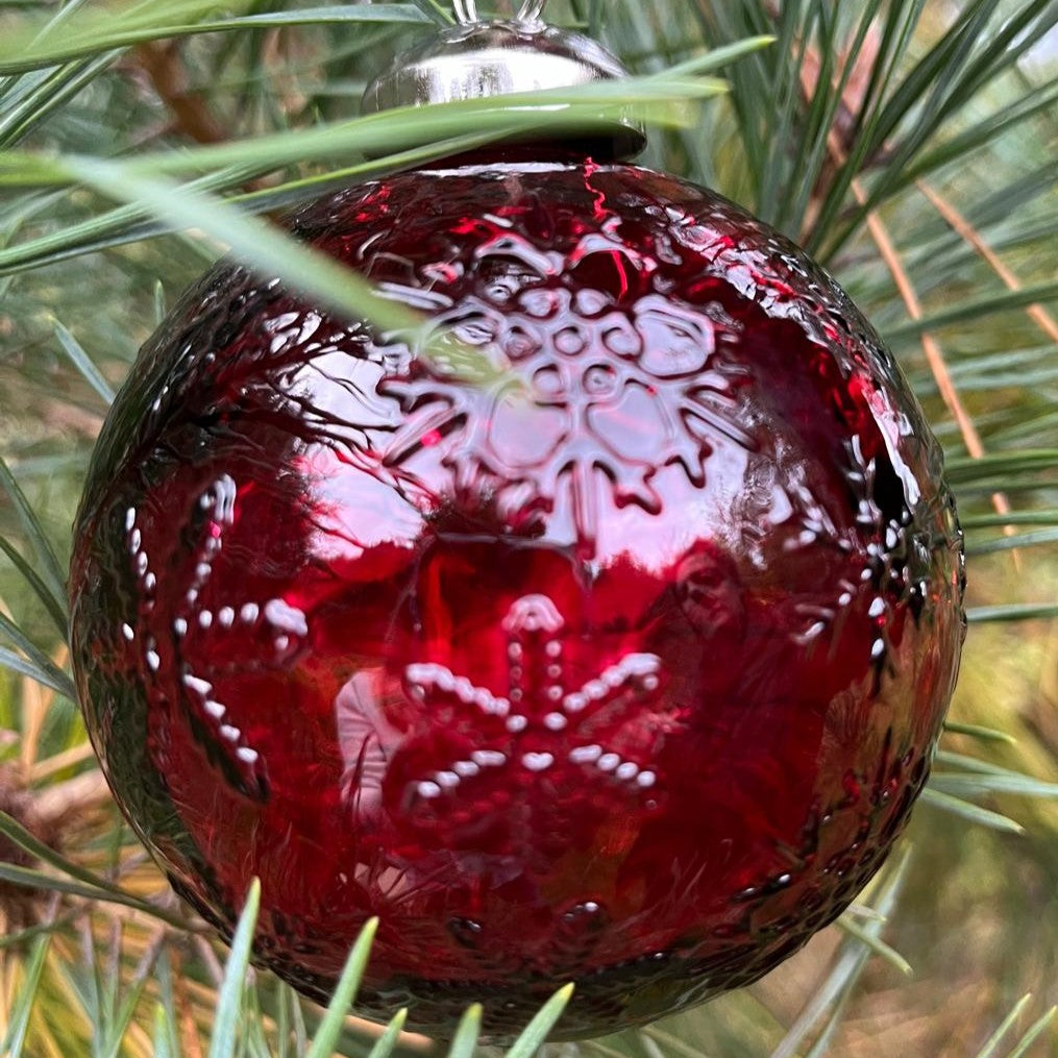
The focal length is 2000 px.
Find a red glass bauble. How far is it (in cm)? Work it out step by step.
Location: (521, 597)
Opposite edges: (77, 655), (960, 547)
Size in the image = sqrt((960 - 77)**2 + (655 - 547)**2) = 890 px
Physical size ~ 8.0 cm
Depth = focal length * physical size / size in the image = 2000 * 8.0 / 890 = 18.0 cm
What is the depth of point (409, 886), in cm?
18.1
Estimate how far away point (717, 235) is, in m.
0.191
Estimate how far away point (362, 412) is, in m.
0.176
